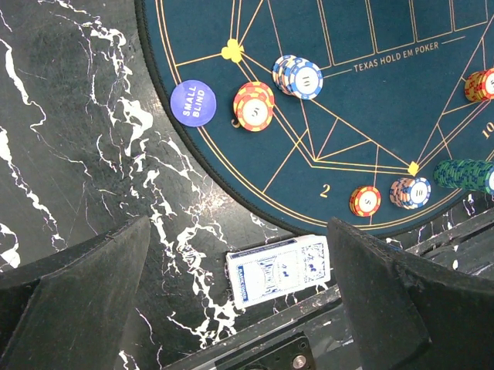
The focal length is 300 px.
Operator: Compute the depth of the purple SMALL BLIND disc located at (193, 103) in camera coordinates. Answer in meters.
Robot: Somewhere near 0.315m.
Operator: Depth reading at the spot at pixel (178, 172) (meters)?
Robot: Depth: 0.332m.
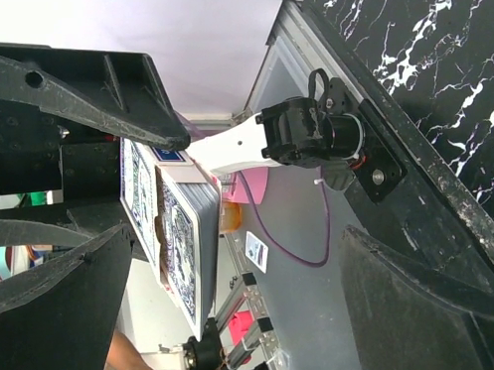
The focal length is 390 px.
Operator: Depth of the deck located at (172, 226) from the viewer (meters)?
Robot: Roughly 0.164m.
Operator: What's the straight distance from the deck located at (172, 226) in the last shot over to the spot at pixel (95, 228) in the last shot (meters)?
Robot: Best guess: 0.084m.
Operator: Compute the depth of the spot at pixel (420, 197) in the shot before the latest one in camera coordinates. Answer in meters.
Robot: Maybe 0.396m.
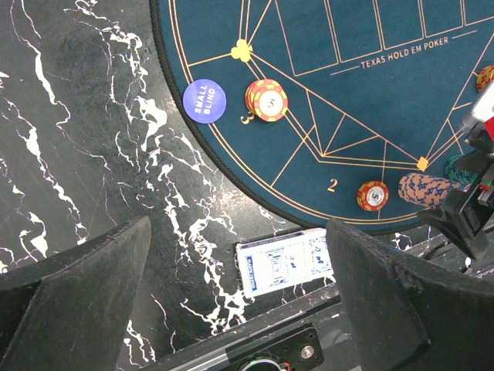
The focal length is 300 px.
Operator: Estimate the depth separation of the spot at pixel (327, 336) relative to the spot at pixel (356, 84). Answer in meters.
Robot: My estimate is 0.068m.
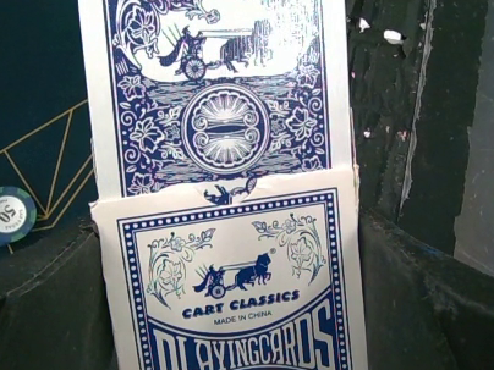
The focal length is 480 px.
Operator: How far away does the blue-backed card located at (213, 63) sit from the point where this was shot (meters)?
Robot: I'd say 0.112m.
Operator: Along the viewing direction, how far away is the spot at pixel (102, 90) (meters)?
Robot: About 0.108m from the camera.
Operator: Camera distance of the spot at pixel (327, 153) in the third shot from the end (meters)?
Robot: Looks like 0.506m.
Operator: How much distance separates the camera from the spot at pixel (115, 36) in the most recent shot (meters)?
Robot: Close to 0.107m.
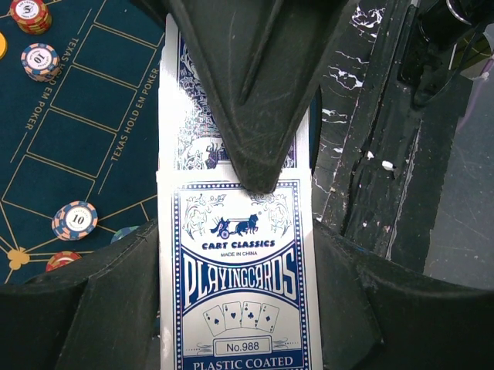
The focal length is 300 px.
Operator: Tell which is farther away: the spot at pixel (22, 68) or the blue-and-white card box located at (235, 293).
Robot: It would be the spot at pixel (22, 68).
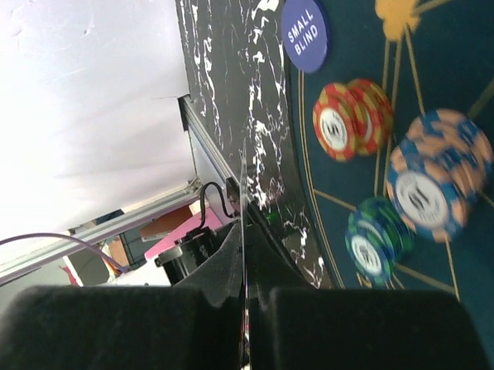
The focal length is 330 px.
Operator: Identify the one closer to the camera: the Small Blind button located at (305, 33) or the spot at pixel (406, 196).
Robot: The spot at pixel (406, 196) is in front.
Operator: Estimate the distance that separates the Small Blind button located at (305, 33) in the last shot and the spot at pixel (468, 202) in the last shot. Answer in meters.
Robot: Somewhere around 0.135m.
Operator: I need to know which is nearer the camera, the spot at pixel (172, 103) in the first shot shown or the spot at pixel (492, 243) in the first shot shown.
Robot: That's the spot at pixel (172, 103) in the first shot shown.
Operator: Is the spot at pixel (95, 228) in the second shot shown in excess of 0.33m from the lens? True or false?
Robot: False.
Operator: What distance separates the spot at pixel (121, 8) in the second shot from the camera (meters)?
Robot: I'd say 0.627m.
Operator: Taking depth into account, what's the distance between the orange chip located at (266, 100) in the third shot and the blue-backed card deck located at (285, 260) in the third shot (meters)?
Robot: That's roughly 0.197m.
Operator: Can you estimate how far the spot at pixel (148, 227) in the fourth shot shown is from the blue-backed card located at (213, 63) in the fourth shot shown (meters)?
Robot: About 0.042m apart.
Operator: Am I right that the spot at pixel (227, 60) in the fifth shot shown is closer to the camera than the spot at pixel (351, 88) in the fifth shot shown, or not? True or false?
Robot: True.
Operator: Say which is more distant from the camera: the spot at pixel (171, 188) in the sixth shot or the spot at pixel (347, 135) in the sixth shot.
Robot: The spot at pixel (171, 188) in the sixth shot is further.
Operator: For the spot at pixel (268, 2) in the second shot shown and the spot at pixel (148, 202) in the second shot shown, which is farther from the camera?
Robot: The spot at pixel (268, 2) in the second shot shown lies farther out.
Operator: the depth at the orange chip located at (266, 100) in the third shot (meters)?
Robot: The camera is 0.337m from the orange chip located at (266, 100) in the third shot.
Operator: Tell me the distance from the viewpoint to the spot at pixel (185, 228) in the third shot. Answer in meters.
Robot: About 0.365m.
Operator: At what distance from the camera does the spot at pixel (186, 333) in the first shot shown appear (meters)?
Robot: About 0.370m.
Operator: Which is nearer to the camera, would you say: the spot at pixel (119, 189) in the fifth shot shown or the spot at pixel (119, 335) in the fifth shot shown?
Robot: I'd say the spot at pixel (119, 335) in the fifth shot shown.
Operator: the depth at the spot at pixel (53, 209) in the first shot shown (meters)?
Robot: The camera is 0.303m from the spot at pixel (53, 209) in the first shot shown.
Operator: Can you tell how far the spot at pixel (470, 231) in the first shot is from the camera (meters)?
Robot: I'd say 0.487m.
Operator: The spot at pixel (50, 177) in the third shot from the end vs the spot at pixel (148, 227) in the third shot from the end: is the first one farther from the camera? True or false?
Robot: True.
